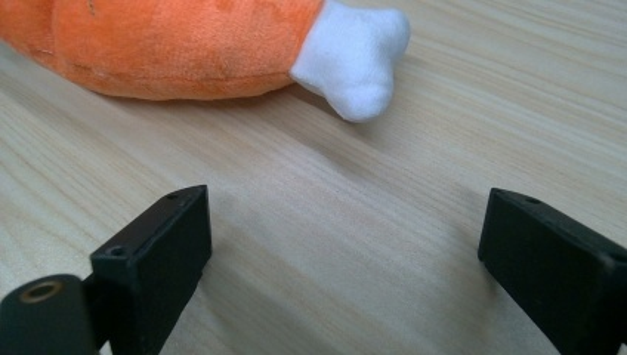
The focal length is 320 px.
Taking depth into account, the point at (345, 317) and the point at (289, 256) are 2.4 centimetres apart.
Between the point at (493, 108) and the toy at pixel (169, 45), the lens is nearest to the toy at pixel (169, 45).
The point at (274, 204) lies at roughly 10.9 centimetres from the camera.
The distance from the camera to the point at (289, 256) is 10.1 centimetres.
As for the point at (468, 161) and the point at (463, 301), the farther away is the point at (468, 161).
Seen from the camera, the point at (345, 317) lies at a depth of 9.3 centimetres.
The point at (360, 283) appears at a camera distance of 9.8 centimetres.
